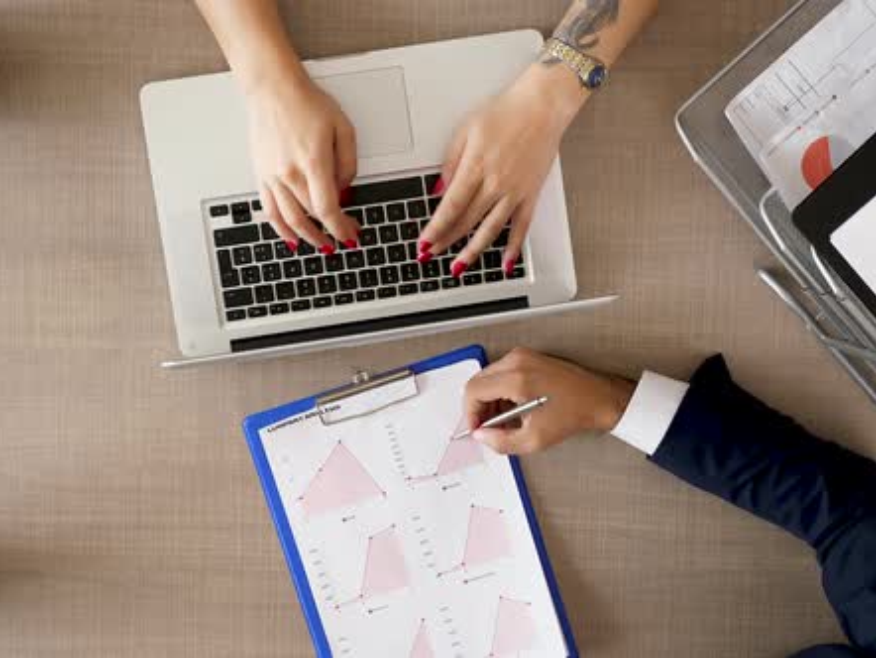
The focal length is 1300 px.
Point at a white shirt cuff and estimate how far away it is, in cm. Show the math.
Pixel: (651, 411)
Opposite edges: (631, 444), (670, 379)
Size in pixels = sqrt((670 - 631)**2 + (444 - 379)**2) = 76 px
Actual size ~ 6.8 cm
Depth = focal length * actual size / size in pixels = 1300 * 6.8 / 76 = 116.3 cm
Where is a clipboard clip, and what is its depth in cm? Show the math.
Pixel: (367, 395)
Opposite edges: (320, 411), (417, 377)
Size in pixels = sqrt((417 - 320)**2 + (411 - 377)**2) = 103 px
Actual size ~ 9.3 cm
Depth = focal length * actual size / size in pixels = 1300 * 9.3 / 103 = 117.4 cm
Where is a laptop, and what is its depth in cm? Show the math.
Pixel: (383, 197)
Opposite edges: (165, 236), (561, 181)
Size in pixels = sqrt((561 - 165)**2 + (236 - 181)**2) = 400 px
Actual size ~ 35.3 cm
Depth = focal length * actual size / size in pixels = 1300 * 35.3 / 400 = 114.7 cm
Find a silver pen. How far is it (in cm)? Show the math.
Pixel: (506, 417)
Opposite edges: (450, 438), (547, 399)
Size in pixels = sqrt((547 - 450)**2 + (438 - 399)**2) = 105 px
Actual size ~ 9.2 cm
Depth = focal length * actual size / size in pixels = 1300 * 9.2 / 105 = 113.9 cm
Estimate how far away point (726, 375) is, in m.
1.18
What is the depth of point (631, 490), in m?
1.19
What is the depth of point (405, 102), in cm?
114.4
